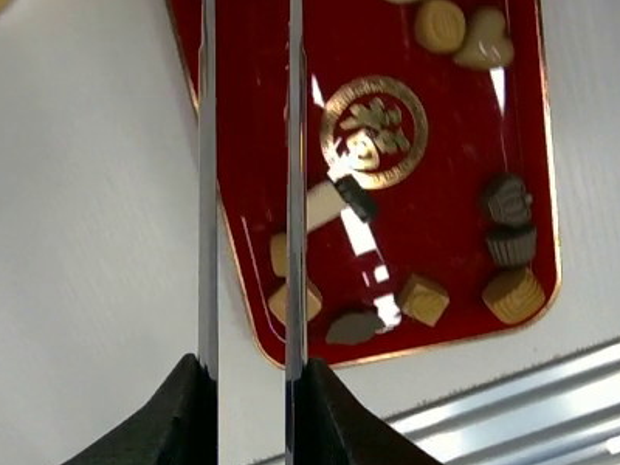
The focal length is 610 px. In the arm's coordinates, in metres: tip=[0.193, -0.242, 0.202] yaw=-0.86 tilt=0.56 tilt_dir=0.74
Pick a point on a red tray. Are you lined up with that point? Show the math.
Red tray: at (484, 129)
Going straight down, the gripper lands at: (263, 223)
Offset right in the image ≈ 0.113 m
Offset up in the image ≈ 0.050 m
Image right, in the arm's axes = (cos(yaw), sin(yaw)) = (cos(-0.86), sin(-0.86)) = (0.652, -0.758)
Image up, in the arm's axes = (-sin(yaw), cos(yaw)) = (0.758, 0.652)
Move = offset right × image right + offset up × image up = 0.113 × (0.652, -0.758) + 0.050 × (0.758, 0.652) = (0.112, -0.053) m
Goal = tip + move = (0.193, -0.242) + (0.112, -0.053) = (0.305, -0.295) m
Length of the move = √(0.112² + (-0.053)²) = 0.124 m
Lined up (within 0.02 m)? 0.124 ≥ 0.02, so no
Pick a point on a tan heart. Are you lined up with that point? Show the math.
Tan heart: at (487, 48)
Going straight down, the gripper lands at: (263, 223)
Offset right in the image ≈ 0.107 m
Offset up in the image ≈ 0.087 m
Image right, in the arm's axes = (cos(yaw), sin(yaw)) = (cos(-0.86), sin(-0.86)) = (0.652, -0.758)
Image up, in the arm's axes = (-sin(yaw), cos(yaw)) = (0.758, 0.652)
Move = offset right × image right + offset up × image up = 0.107 × (0.652, -0.758) + 0.087 × (0.758, 0.652) = (0.136, -0.024) m
Goal = tip + move = (0.193, -0.242) + (0.136, -0.024) = (0.329, -0.266) m
Length of the move = √(0.136² + (-0.024)²) = 0.138 m
Lined up (within 0.02 m)? 0.138 ≥ 0.02, so no
